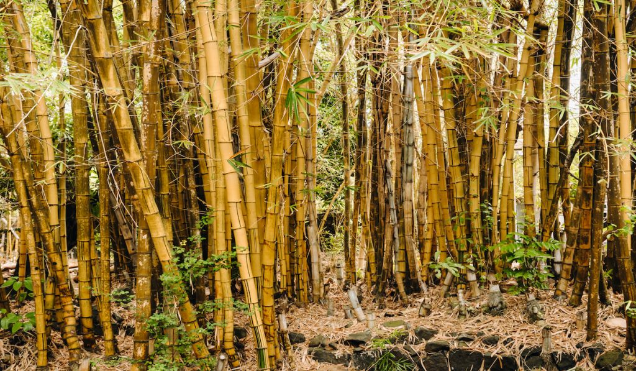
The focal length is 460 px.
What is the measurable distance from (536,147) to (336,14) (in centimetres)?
156

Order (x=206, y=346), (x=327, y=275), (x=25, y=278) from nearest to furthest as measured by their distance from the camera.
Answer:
(x=206, y=346) → (x=25, y=278) → (x=327, y=275)

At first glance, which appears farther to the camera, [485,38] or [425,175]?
[425,175]

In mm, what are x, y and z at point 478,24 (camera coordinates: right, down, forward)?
(746, -747, 2115)

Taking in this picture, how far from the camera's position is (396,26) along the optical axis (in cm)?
189

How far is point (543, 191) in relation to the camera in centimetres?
276

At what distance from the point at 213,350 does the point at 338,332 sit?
0.74 meters

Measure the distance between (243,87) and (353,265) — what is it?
173 cm

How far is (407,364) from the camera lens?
96.7 inches

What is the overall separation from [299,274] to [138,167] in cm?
145

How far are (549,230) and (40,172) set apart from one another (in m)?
2.86

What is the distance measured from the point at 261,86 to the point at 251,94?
547mm

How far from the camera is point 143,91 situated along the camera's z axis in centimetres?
195

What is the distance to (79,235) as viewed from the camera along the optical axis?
7.98 feet

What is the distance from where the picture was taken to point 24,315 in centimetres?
294

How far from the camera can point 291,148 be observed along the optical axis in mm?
2750

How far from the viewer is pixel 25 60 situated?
2287 millimetres

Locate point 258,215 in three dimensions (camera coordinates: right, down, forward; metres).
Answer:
(-0.30, 0.15, 2.29)

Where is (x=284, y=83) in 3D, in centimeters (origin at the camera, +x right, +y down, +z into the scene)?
(-16, -48, 213)

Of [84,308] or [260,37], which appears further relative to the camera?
[84,308]

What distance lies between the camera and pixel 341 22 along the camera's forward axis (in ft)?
6.41

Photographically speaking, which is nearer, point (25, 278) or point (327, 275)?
point (25, 278)

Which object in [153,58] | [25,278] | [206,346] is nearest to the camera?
[153,58]
